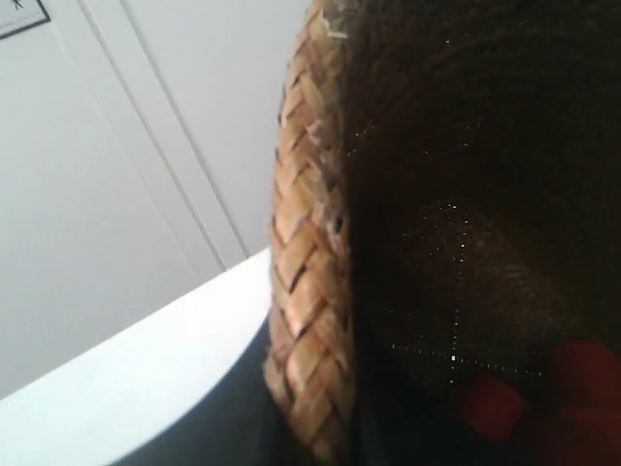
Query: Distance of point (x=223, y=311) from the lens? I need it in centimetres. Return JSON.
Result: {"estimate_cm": 62.6}
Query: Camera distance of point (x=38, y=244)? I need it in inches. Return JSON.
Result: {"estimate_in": 33.3}
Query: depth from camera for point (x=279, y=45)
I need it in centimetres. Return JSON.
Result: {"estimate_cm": 88.6}
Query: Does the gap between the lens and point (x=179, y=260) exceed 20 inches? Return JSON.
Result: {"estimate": true}
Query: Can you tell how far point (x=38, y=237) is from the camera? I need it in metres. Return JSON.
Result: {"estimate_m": 0.842}
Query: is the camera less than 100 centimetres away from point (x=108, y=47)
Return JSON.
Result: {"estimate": true}
